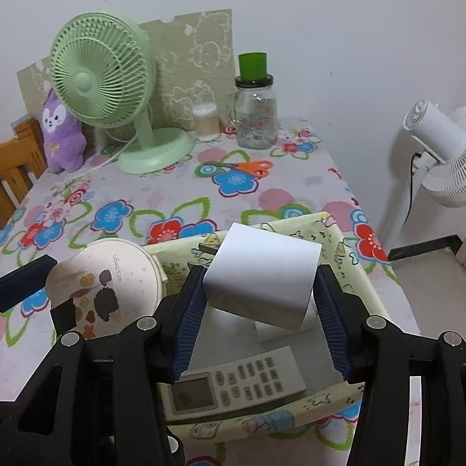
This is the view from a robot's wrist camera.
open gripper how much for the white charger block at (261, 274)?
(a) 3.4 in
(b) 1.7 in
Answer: b
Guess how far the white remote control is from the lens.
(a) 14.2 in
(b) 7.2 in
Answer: b
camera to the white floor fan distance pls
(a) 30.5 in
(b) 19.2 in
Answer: b
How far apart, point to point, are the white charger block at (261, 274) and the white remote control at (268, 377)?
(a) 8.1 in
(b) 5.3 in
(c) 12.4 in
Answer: b
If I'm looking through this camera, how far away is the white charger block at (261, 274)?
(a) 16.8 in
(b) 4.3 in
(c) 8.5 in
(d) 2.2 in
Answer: b
